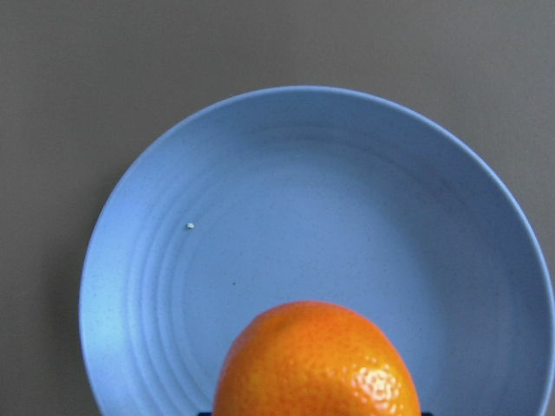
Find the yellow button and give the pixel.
I can't find the yellow button in this picture.
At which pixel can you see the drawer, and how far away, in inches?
This photo doesn't show any drawer.
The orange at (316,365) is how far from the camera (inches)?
It's 4.5 in away.
